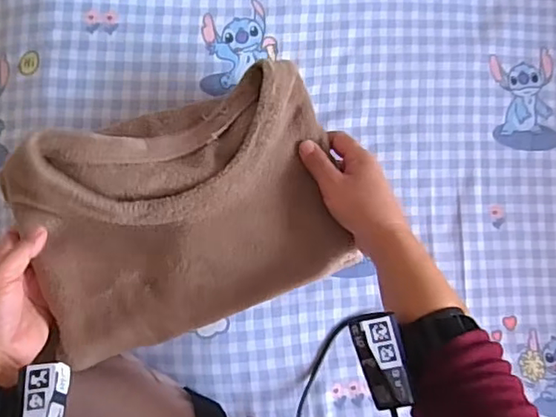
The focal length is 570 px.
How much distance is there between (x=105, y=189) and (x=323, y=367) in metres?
0.28

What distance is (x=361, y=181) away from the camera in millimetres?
494

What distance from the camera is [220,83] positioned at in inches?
23.75

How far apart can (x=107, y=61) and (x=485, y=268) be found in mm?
466

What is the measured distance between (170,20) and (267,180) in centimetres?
22.4

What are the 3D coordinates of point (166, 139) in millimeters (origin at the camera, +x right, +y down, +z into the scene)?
(-103, -64, 520)

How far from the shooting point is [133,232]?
489 millimetres

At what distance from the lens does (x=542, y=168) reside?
0.67m

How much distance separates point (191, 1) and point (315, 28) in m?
0.14

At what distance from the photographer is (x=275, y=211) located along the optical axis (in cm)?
50.8

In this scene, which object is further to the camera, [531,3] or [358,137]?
[531,3]

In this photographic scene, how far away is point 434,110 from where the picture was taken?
2.133ft

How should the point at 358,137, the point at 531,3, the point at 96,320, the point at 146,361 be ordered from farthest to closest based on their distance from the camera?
the point at 531,3
the point at 358,137
the point at 146,361
the point at 96,320

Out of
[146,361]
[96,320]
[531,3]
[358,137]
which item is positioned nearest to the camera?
[96,320]

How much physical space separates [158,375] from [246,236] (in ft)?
0.60

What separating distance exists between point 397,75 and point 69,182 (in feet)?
1.24

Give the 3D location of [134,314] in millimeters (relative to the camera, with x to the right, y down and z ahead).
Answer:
(-125, 93, 488)

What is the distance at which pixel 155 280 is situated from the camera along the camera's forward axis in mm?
489

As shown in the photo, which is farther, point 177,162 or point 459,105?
point 459,105

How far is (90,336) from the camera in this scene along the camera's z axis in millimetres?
480

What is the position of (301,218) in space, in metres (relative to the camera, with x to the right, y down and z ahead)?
(0.021, 0.009, 0.518)

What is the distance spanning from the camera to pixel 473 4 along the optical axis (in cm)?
68.3

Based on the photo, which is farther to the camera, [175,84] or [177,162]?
[175,84]
